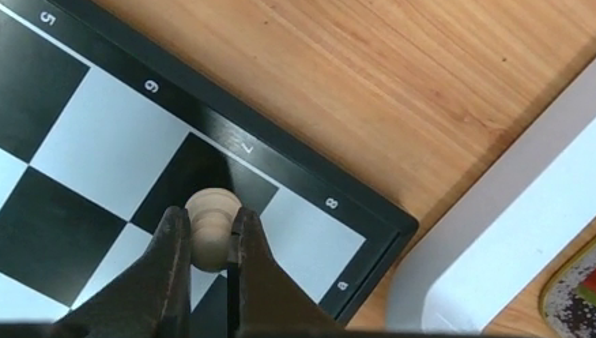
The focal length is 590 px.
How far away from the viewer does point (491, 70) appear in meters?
0.197

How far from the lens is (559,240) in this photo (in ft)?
0.651

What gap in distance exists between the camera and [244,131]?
165 millimetres

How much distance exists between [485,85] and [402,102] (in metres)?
0.029

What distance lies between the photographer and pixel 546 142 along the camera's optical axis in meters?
0.194

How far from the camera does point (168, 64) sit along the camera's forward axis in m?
0.155

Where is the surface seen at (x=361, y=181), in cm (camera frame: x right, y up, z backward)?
(1.9, -0.4, -18.0)

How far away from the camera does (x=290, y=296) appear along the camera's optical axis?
9.0 centimetres

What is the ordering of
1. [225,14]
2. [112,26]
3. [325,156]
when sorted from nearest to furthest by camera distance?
1. [112,26]
2. [225,14]
3. [325,156]

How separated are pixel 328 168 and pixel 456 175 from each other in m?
0.054

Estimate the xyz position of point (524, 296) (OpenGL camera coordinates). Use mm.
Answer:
(83, -47, -228)

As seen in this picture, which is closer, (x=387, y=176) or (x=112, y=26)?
(x=112, y=26)

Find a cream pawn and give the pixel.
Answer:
(212, 224)

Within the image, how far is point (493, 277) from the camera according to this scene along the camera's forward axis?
7.71 inches

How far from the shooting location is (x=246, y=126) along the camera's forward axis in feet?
0.540

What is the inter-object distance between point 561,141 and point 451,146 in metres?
0.033

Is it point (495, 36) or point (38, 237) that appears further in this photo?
point (495, 36)

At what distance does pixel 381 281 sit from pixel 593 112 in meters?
0.087
